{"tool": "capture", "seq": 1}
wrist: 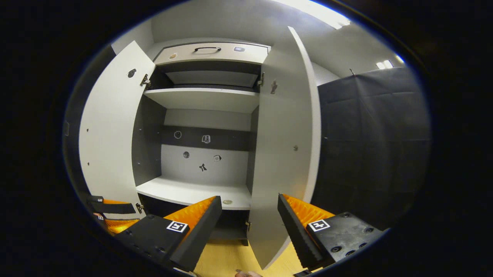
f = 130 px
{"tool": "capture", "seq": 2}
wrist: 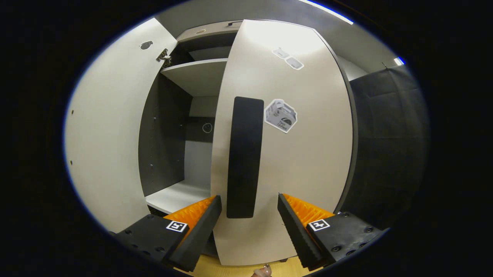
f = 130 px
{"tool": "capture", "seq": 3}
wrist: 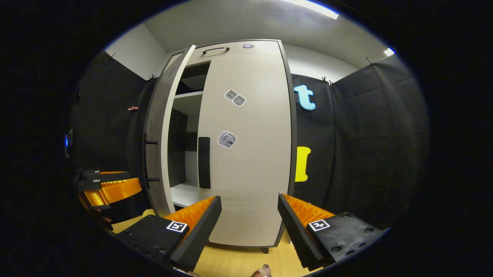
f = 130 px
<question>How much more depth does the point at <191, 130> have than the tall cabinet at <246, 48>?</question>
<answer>27.7 centimeters</answer>
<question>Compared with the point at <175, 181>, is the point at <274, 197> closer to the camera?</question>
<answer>yes</answer>
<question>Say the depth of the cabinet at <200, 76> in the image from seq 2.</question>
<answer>33.6 centimeters</answer>
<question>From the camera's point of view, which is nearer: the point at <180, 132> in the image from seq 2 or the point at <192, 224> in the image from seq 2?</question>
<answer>the point at <192, 224> in the image from seq 2</answer>
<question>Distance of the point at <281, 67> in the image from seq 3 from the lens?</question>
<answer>32.2 centimeters</answer>
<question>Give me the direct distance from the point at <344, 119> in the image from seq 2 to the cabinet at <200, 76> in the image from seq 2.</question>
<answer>42.3 centimeters</answer>
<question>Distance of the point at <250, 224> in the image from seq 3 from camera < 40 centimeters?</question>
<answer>yes</answer>
